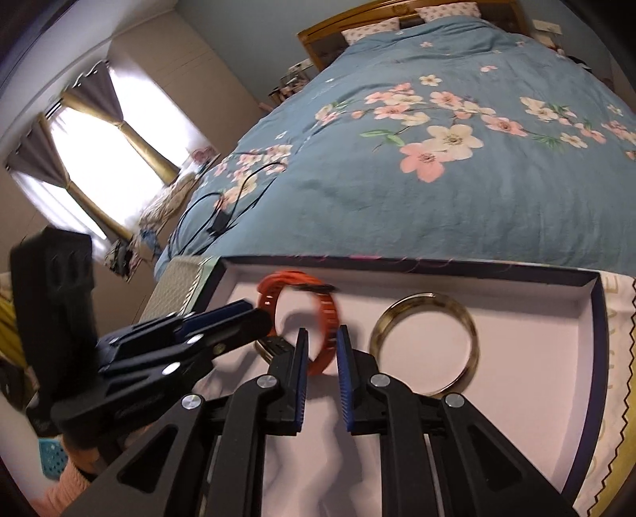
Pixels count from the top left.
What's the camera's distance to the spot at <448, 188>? around 25.7 cm
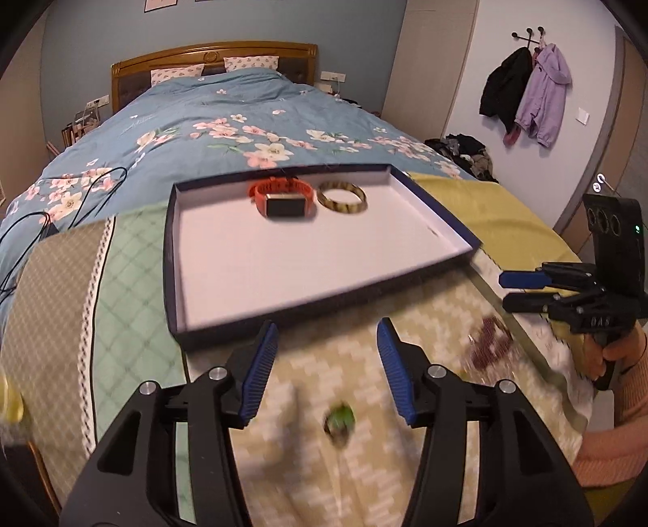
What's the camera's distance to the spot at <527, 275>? around 19.0 cm
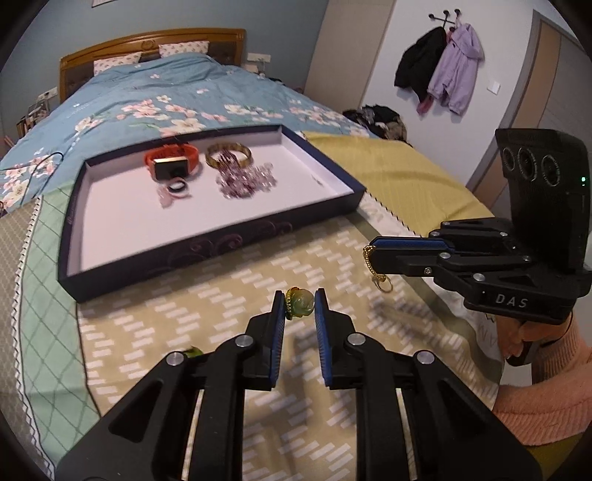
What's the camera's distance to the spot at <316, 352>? around 13.9 cm
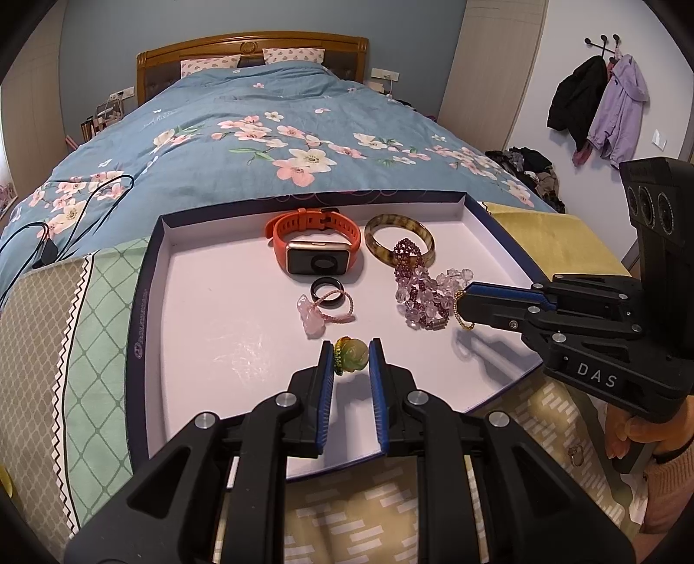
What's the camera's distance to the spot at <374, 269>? around 20.3 cm
